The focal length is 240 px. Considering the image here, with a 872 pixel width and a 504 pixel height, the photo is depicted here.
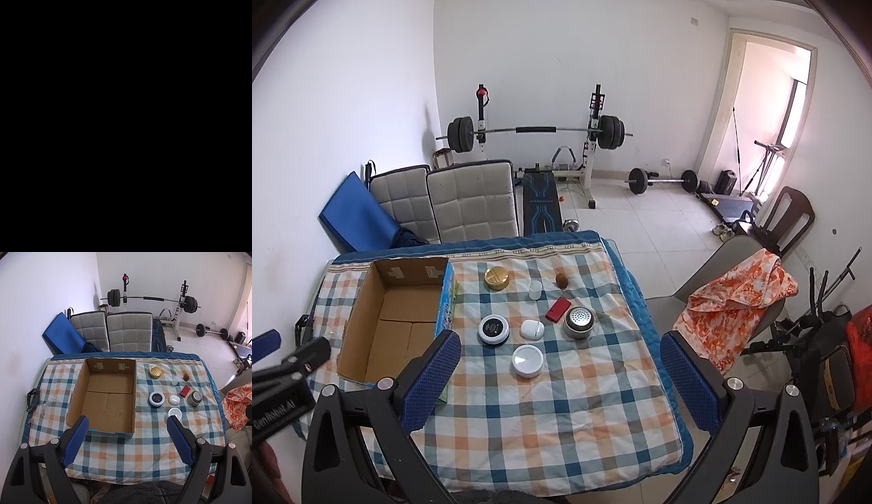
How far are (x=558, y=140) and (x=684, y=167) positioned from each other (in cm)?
172.0

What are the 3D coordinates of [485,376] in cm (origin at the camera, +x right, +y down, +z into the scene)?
(-16.8, 25.6, 48.1)

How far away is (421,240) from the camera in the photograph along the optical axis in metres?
1.165

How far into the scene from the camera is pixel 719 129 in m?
2.116

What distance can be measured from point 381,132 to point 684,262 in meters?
2.452

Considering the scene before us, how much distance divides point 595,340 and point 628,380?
0.129 m

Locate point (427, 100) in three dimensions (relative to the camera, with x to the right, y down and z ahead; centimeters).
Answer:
(-119.1, -147.4, 154.4)

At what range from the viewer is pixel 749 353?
1.248m

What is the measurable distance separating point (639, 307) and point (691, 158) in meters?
2.857

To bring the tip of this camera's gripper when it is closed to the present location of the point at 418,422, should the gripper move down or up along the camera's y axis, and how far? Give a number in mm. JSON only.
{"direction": "down", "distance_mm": 24}

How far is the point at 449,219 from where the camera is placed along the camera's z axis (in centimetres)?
106.4

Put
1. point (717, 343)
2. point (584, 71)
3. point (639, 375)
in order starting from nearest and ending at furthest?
point (639, 375) < point (717, 343) < point (584, 71)

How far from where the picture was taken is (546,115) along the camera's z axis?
2.032 metres

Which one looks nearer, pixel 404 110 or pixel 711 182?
pixel 404 110

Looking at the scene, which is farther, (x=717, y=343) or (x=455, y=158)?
(x=455, y=158)

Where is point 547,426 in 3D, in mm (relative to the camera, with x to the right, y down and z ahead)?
(-24, 335, 410)

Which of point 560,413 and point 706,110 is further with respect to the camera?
point 706,110

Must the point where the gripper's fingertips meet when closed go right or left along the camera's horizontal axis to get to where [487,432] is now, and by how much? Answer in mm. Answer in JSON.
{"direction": "left", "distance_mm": 152}

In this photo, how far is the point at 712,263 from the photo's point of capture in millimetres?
891

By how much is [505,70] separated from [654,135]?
5.706 ft

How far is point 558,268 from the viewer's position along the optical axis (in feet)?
2.276

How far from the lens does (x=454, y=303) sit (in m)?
0.597

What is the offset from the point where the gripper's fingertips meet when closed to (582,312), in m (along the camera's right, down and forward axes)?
(0.052, 0.079, 0.427)

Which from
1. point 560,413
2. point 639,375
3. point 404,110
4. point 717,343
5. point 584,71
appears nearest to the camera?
point 560,413

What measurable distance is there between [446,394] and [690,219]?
2.640 m

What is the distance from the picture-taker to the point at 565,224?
189.1 centimetres

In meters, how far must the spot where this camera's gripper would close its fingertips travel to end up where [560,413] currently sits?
0.409
